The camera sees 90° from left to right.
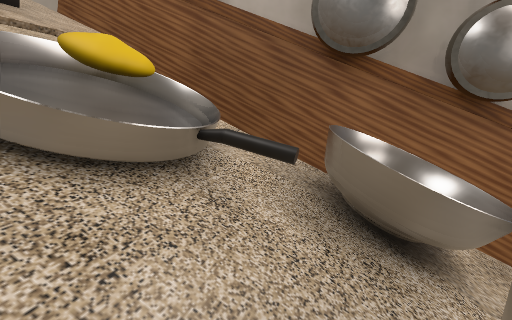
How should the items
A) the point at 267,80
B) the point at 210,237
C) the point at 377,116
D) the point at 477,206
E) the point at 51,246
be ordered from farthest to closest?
1. the point at 267,80
2. the point at 377,116
3. the point at 477,206
4. the point at 210,237
5. the point at 51,246

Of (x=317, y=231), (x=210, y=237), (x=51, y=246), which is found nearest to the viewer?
(x=51, y=246)

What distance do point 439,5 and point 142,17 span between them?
2.468m

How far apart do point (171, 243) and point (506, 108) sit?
7.308ft

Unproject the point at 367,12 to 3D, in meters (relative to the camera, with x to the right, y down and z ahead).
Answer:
(0.719, -0.951, 1.641)

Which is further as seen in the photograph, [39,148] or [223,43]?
[223,43]

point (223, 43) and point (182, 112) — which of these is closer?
point (182, 112)

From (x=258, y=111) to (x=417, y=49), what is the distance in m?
1.251

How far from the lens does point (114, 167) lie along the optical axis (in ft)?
0.950

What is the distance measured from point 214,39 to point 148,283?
2383mm

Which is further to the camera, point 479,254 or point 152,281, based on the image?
point 479,254

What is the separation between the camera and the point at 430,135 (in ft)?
5.963

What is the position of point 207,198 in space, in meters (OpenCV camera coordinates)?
(-0.058, 0.046, 0.304)

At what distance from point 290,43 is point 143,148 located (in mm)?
2005

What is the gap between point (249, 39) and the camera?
2.136 m

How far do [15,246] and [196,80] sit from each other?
7.880ft

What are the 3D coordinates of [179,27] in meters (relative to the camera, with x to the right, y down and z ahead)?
(-0.704, -1.220, 2.344)

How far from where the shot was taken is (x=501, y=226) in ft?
0.969

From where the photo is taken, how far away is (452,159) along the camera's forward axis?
70.88 inches

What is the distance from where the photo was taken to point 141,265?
0.627ft

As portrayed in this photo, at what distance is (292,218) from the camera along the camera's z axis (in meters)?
0.338

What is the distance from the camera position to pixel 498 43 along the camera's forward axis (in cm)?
144.8

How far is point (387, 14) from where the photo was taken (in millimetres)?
1617
